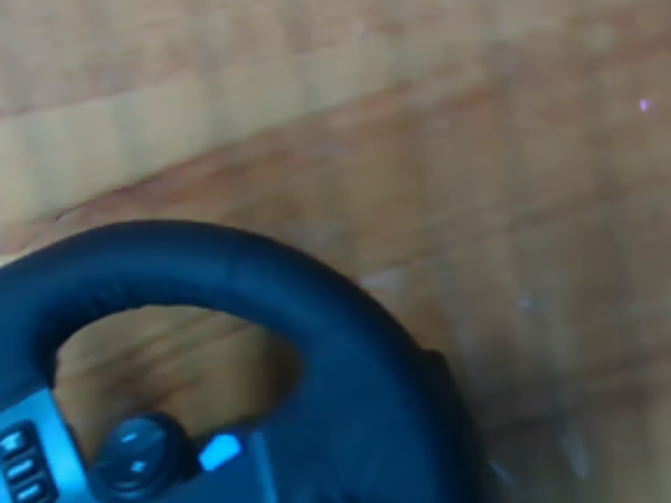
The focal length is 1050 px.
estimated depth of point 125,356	49.9 centimetres
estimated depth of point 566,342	49.4 centimetres
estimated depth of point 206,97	47.5 centimetres
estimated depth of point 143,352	49.8 centimetres
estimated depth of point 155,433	36.0 centimetres
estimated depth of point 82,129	47.8 centimetres
